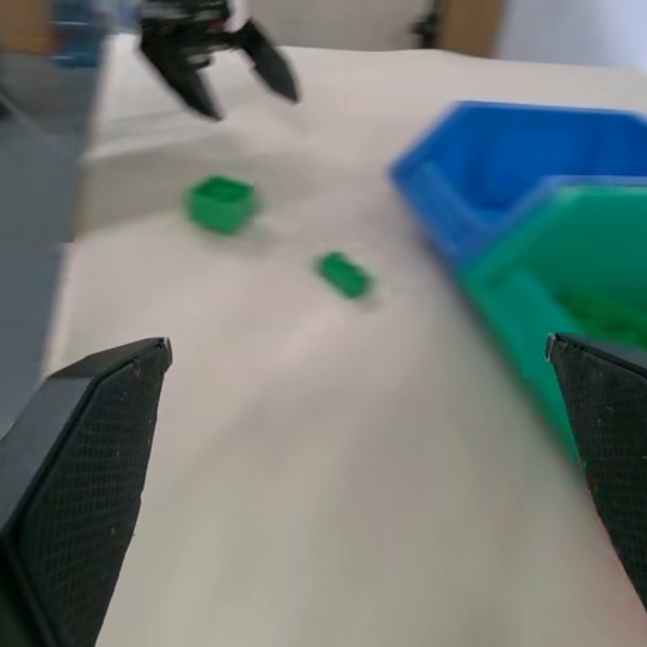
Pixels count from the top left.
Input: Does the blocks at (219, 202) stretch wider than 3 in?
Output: No.
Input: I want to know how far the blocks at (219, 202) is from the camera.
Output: 32.5 cm.
